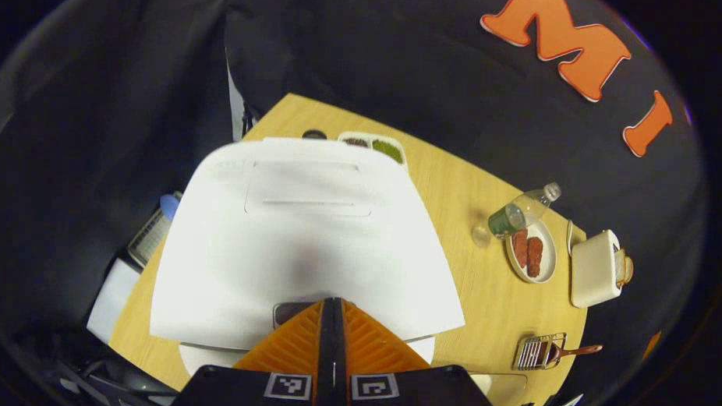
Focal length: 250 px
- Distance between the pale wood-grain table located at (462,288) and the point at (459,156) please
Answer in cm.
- Around 46.1 cm
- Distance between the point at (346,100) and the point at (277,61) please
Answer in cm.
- Around 28.4 cm
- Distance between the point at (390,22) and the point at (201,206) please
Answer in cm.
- Around 58.1 cm
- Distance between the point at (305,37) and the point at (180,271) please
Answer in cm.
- Around 72.8 cm
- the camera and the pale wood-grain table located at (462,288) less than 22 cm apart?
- No
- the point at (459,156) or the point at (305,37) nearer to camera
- The point at (305,37)
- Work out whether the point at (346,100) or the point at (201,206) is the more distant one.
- The point at (346,100)
